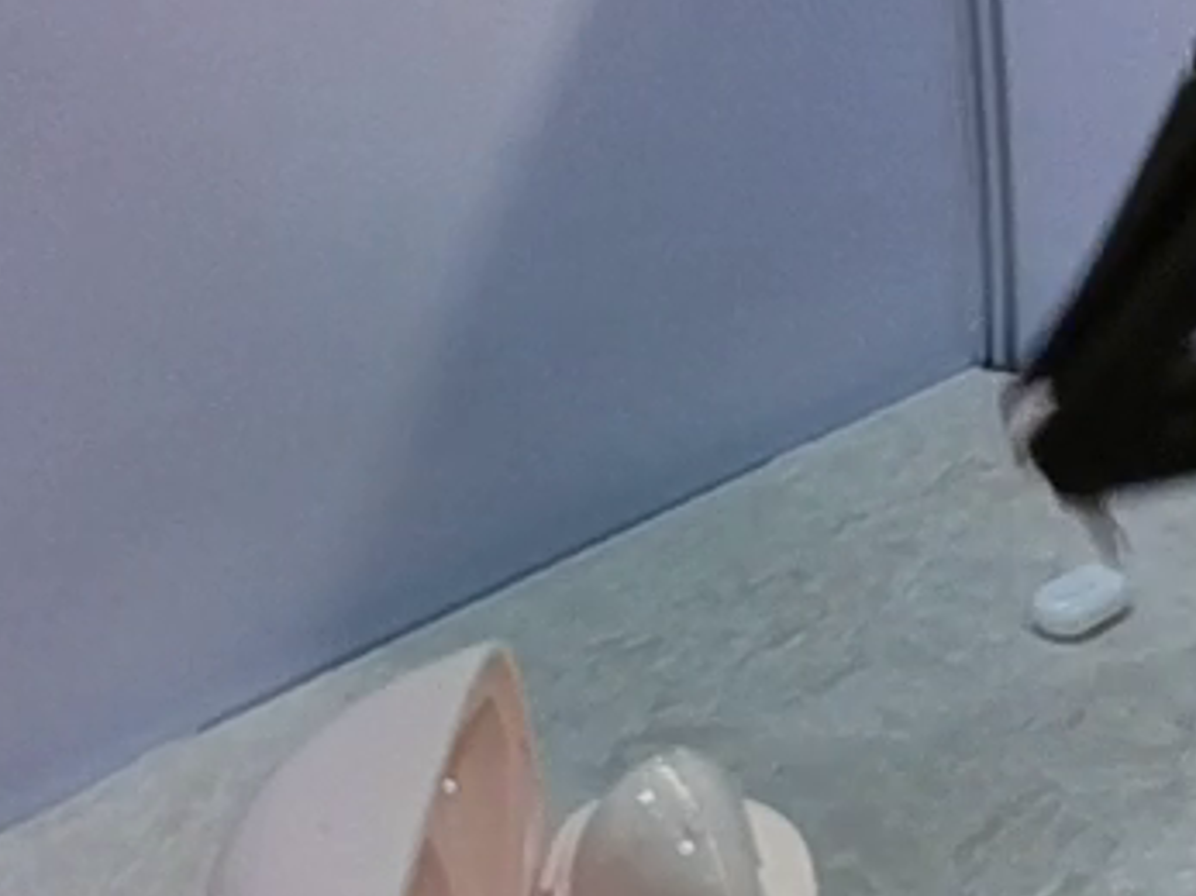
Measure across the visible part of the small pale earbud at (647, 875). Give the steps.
Actual size: about 1.3 cm
Edges: (572, 890), (755, 855)
Size in pixels = sqrt((755 - 572)^2 + (890 - 855)^2) = 186 px
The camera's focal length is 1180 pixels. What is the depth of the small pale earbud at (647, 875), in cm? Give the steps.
Distance = focal length * actual size / size in pixels = 1180 * 1.3 / 186 = 8.2 cm
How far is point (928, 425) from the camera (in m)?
0.92
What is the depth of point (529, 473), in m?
0.78
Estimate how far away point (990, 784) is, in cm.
53.3
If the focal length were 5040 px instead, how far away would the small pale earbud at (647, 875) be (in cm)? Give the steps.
Distance = focal length * actual size / size in pixels = 5040 * 1.3 / 186 = 35.2 cm
